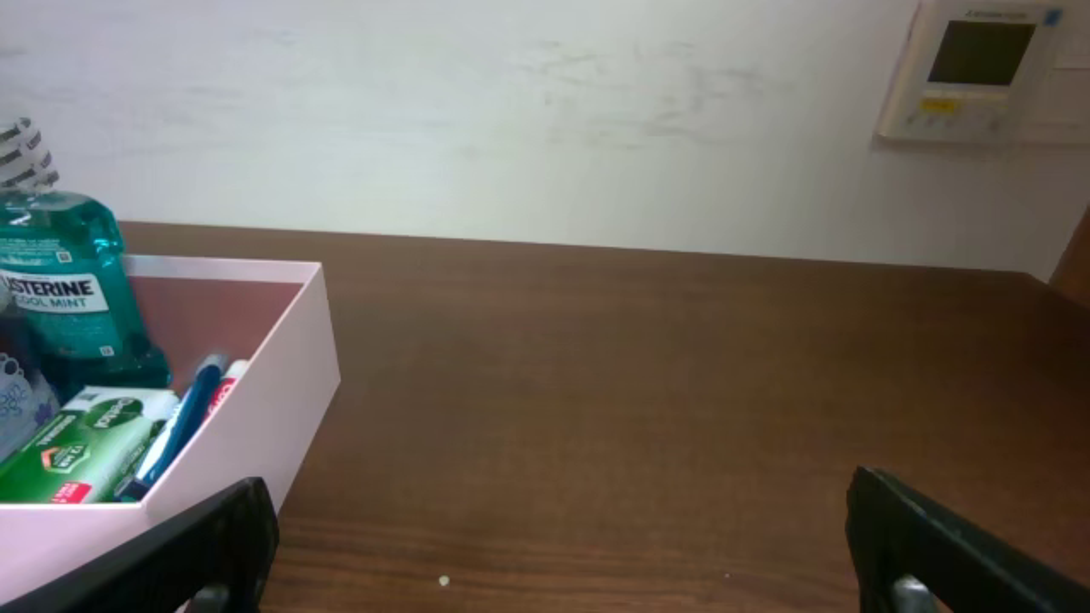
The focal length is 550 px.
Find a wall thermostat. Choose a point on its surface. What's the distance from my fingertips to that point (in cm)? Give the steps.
Where the fingertips would meet: at (538, 507), depth ≈ 9.5 cm
Wall thermostat: at (985, 68), depth ≈ 50.9 cm
Ahead = object depth - fingertip depth = 50.9 - 9.5 = 41.4 cm
Right of the fingertips ≈ 41.5 cm
Down from the fingertips ≈ -25.4 cm
Straight-line distance = sqrt(ahead^2 + right^2 + down^2) = sqrt(41.4^2 + 41.5^2 + (-25.4)^2) = 63.9 cm
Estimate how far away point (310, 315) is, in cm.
32.6
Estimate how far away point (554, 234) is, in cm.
61.7
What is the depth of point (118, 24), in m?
0.525
